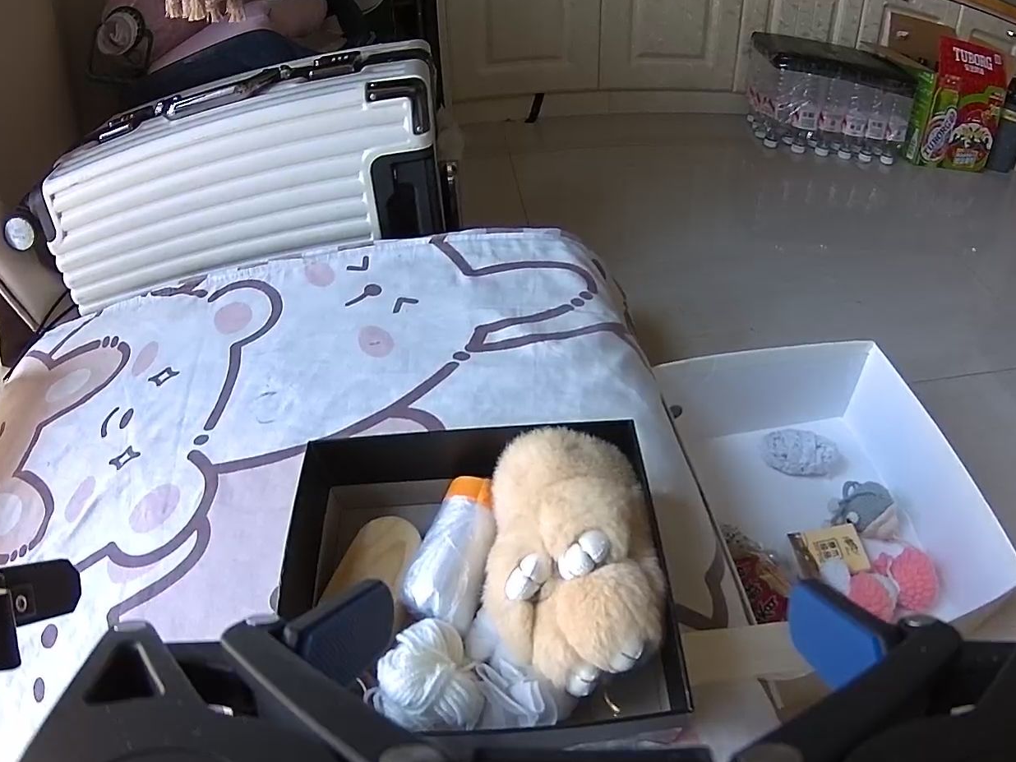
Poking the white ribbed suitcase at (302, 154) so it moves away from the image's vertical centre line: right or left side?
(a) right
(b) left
(a) right
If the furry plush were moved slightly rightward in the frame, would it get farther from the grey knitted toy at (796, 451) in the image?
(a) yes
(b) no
(b) no
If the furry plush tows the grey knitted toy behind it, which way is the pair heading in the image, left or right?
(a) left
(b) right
(a) left
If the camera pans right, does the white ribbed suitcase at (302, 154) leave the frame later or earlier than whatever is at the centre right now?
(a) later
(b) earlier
(b) earlier
